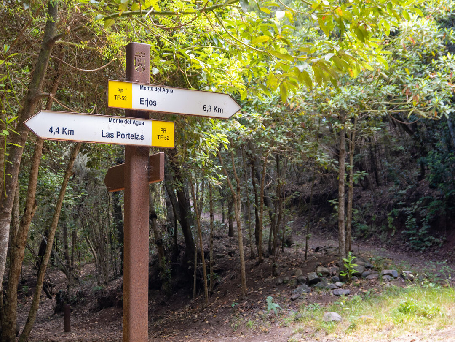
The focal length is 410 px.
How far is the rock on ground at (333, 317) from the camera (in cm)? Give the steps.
Edge pixels: (323, 316), (341, 316)
Physical span ≈ 32.0 cm
Span in the image = 341 − 323 = 18 px
Depth = focal length × physical span / span in the image = 410 × 32.0 / 18 = 728.9 cm
